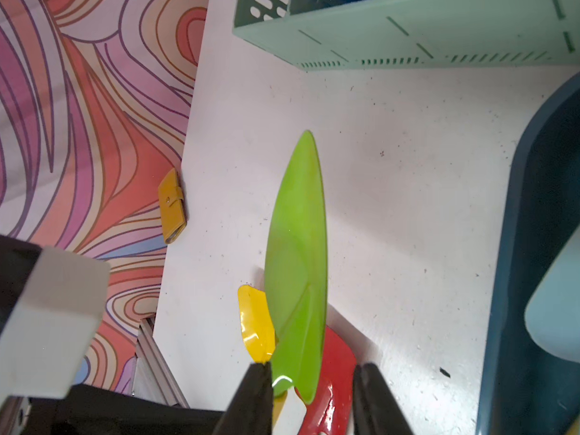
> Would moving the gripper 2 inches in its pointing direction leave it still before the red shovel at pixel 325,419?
Yes.
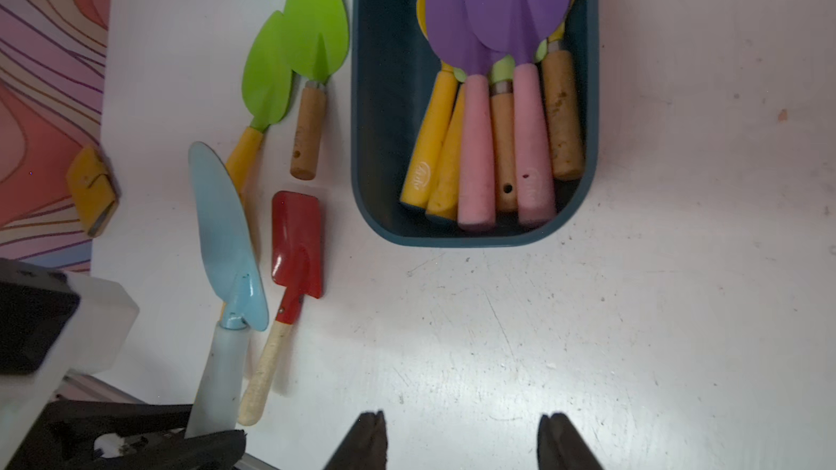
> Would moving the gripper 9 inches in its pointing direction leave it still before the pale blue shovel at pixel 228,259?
No.
